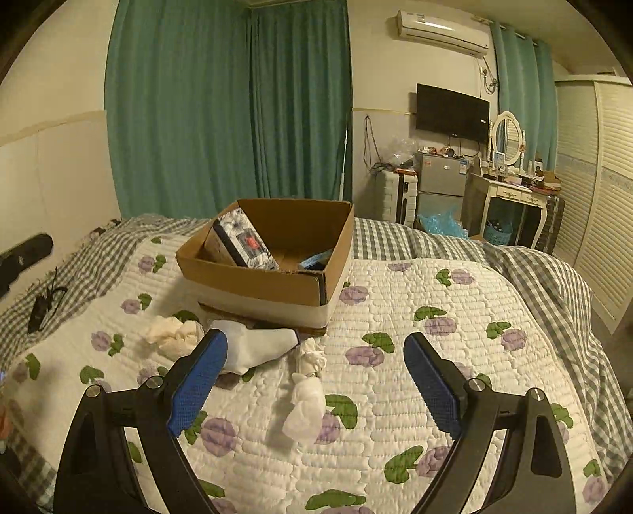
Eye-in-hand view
Let me know the depth of the crumpled cream cloth at (x=172, y=334).

Maybe 27.9 cm.

What is the depth value of the white quilt at (x=415, y=292)?

36.4 cm, roughly.

Where in the image do you see a cardboard box, and how far from the camera (in cm)?

(x=273, y=284), 26.9 cm

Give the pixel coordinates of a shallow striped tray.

I don't see a shallow striped tray.

Taking 10 cm as the threshold, is the thin twisted white cloth at (x=308, y=381) beyond it from the camera?

yes

